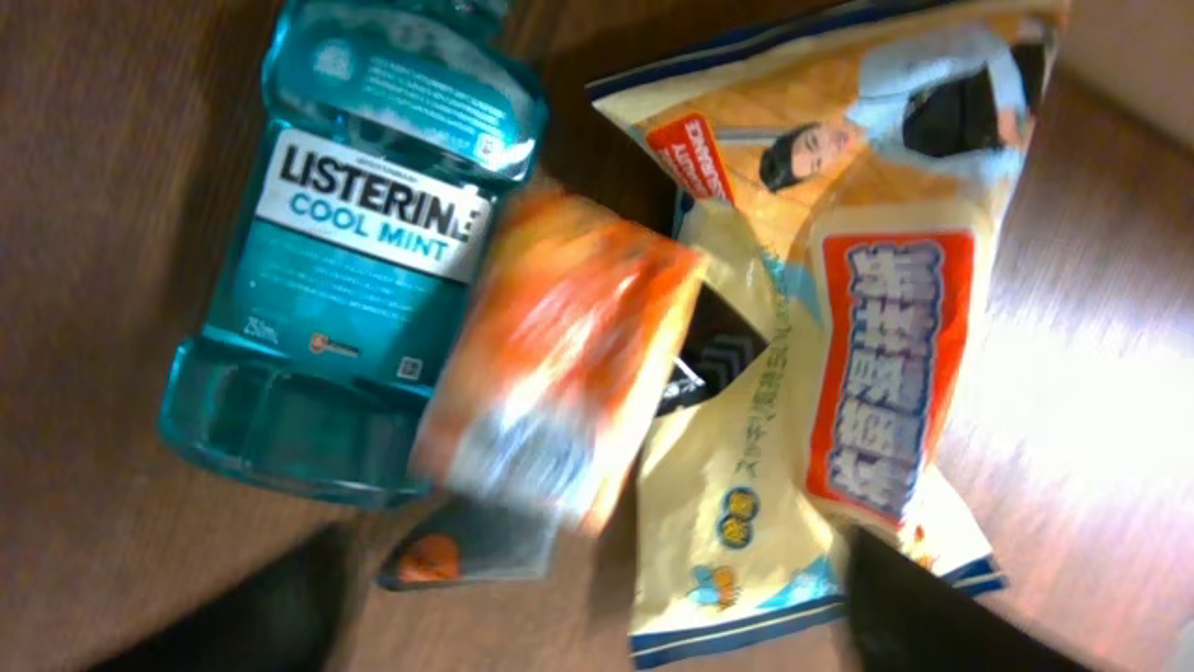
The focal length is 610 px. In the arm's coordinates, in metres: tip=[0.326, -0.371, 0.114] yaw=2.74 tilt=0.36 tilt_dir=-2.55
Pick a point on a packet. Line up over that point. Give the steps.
Packet: pixel (541, 409)
Going straight down, the gripper lands at: (540, 434)
Error right in the picture ≈ 0.000 m
Error up in the picture ≈ 0.007 m
Picture right, in the arm's axes = (cos(yaw), sin(yaw)) = (cos(2.74), sin(2.74)) = (-0.920, 0.391)
Picture up, in the arm's axes = (-sin(yaw), cos(yaw)) = (-0.391, -0.920)
Move = error right × picture right + error up × picture up = 0.000 × (-0.920, 0.391) + 0.007 × (-0.391, -0.920) = (-0.003, -0.006) m
Target = tip + move = (0.326, -0.371) + (-0.003, -0.006) = (0.323, -0.377) m
Distance to move = √((-0.003)² + (-0.006)²) = 0.007 m
Lined up before the move (within 0.02 m)? 0.007 < 0.02, so yes
